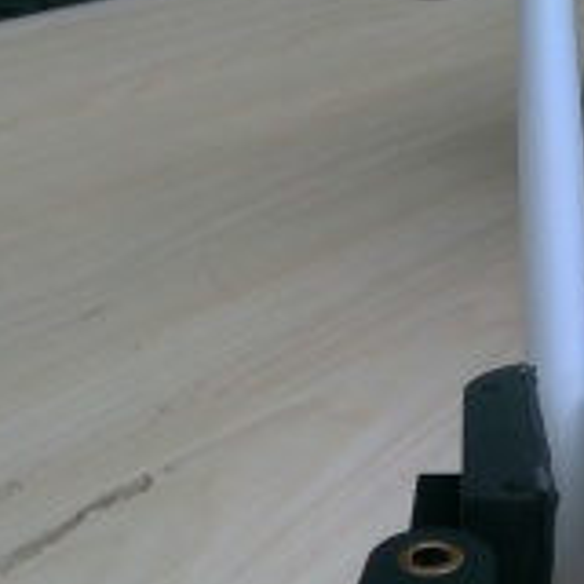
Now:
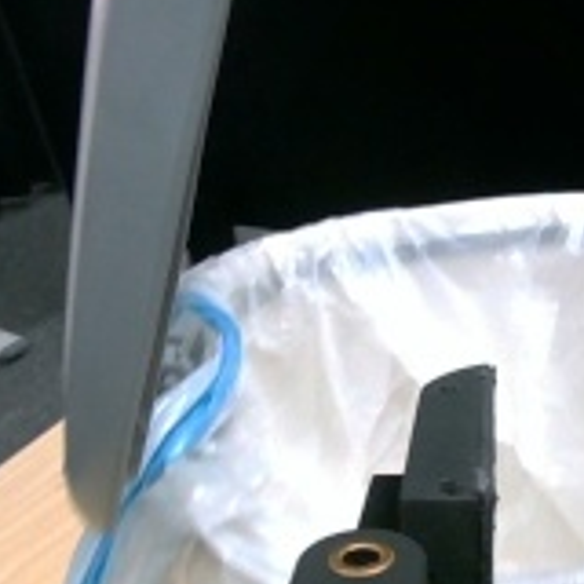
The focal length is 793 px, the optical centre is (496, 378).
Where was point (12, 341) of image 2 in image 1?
hidden
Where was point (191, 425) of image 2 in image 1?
out of view
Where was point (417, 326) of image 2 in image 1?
out of view
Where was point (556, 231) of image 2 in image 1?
out of view
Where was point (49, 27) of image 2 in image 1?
out of view
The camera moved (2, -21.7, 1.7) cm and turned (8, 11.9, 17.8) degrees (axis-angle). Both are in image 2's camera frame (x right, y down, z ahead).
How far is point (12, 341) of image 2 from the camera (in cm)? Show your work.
Same point in image 1: hidden, so can't triangulate
Depth ≈ 179.5 cm
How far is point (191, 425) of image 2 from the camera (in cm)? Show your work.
Same point in image 1: out of view, so can't triangulate
Depth ≈ 19.2 cm
